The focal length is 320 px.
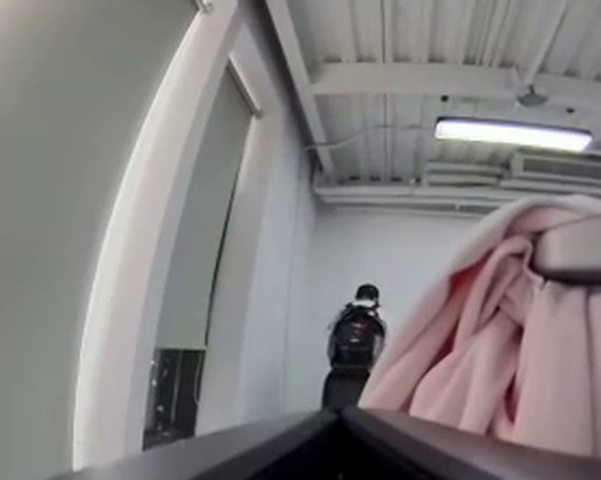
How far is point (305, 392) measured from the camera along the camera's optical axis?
291.8 cm

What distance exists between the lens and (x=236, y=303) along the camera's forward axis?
5.878ft

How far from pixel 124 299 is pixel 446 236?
2.94 metres

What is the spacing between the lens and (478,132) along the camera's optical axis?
6.486 ft

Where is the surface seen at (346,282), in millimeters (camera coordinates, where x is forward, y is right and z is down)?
(3173, 460, 420)

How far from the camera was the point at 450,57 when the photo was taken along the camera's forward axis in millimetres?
1833

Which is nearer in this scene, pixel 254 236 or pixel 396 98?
pixel 254 236

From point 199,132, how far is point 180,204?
30.7 centimetres

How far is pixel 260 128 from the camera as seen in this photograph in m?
2.16

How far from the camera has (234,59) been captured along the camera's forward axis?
5.746 ft

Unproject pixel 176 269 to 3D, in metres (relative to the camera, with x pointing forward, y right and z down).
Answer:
(1.481, -0.583, 0.133)

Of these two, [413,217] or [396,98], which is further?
[413,217]

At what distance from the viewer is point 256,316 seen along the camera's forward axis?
1.90 meters

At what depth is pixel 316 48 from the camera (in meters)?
1.98

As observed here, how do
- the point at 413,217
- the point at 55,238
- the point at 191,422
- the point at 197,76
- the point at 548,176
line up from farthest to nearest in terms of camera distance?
the point at 413,217 > the point at 548,176 > the point at 191,422 > the point at 197,76 > the point at 55,238

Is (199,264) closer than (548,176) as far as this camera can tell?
Yes

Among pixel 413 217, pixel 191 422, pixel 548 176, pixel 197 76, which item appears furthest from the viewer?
pixel 413 217

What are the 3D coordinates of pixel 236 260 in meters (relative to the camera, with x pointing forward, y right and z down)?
(1.871, -0.370, 0.118)

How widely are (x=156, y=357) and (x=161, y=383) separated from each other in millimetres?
158

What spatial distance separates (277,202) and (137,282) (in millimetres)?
1325

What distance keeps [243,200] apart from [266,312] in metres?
0.73

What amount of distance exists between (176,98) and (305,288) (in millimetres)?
2140

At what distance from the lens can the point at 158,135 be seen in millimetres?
1187
